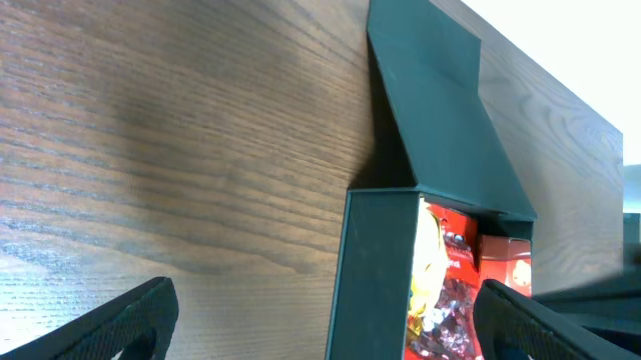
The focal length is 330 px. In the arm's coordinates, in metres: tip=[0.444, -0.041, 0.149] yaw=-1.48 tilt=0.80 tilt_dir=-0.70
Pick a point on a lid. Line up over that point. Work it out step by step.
Lid: at (426, 49)
Going straight down, the gripper lands at: (186, 242)
Offset right in the picture ~ 0.253 m
Offset up in the picture ~ 0.207 m
Picture right, in the arm's axes = (cos(yaw), sin(yaw)) = (cos(-1.48), sin(-1.48)) = (0.091, -0.996)
Picture up, in the arm's axes = (-sin(yaw), cos(yaw)) = (0.996, 0.091)
Move = offset right * picture right + offset up * picture up = 0.253 * (0.091, -0.996) + 0.207 * (0.996, 0.091) = (0.229, -0.233) m
Goal = tip + move = (0.444, -0.041) + (0.229, -0.233) = (0.673, -0.274) m
Length of the move = sqrt(0.229**2 + (-0.233)**2) = 0.327 m
Already lined up (within 0.02 m)? 0.327 >= 0.02, so no
